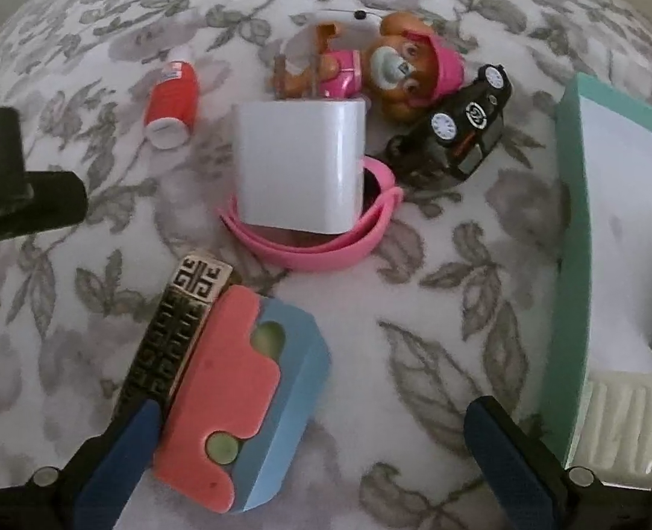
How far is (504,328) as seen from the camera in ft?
0.396

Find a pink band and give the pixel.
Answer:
(323, 242)

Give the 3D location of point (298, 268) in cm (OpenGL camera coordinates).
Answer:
(-1.0, -0.1, -13.2)

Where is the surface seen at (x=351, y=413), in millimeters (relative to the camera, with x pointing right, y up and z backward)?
(9, -49, -115)

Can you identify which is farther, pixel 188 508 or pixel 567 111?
pixel 567 111

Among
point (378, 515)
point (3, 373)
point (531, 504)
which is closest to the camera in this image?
point (531, 504)

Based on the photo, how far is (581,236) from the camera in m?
0.104

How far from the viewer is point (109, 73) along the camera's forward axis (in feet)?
0.661

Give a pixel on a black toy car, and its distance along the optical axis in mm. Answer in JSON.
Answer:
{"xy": [455, 129], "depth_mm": 118}

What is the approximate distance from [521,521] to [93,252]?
0.189 metres

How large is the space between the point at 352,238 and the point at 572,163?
0.312 ft

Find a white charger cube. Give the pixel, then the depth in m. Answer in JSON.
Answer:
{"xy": [302, 166], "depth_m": 0.108}

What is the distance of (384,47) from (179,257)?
115mm

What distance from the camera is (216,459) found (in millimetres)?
95

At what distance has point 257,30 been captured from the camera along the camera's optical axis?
7.71 inches

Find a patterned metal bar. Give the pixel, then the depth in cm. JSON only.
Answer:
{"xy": [176, 329], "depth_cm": 11.5}

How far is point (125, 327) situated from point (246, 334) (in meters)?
0.062

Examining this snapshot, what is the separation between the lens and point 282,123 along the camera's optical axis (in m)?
0.104

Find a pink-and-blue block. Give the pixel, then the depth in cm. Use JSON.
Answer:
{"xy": [244, 401], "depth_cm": 10.1}

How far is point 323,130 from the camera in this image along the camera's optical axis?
102 millimetres

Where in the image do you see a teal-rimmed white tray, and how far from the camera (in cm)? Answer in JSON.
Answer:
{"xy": [572, 240], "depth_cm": 11.3}

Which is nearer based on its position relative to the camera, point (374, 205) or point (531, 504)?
point (531, 504)

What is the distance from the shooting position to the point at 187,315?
0.117 m
